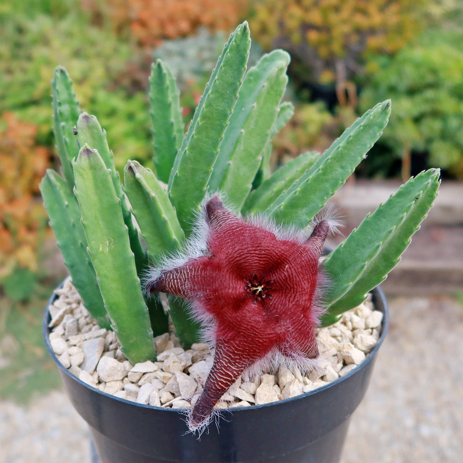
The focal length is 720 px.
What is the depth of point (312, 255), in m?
0.283
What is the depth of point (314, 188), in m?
0.295
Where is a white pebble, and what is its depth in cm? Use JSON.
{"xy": [110, 369], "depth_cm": 29.5}
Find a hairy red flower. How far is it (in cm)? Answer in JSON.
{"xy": [250, 296], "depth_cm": 27.2}
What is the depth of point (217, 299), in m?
0.271
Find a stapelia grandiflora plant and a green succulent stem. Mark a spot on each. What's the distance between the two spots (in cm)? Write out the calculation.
Stapelia grandiflora plant: pixel (216, 239), depth: about 27.9 cm
Green succulent stem: pixel (209, 128), depth: about 28.0 cm
Gap across the image: about 4.3 cm
Depth gap = 28.0 - 27.9 = 0.1 cm
Total distance = sqrt(gap across the image^2 + depth gap^2) = sqrt(4.3^2 + 0.1^2) = 4.3 cm
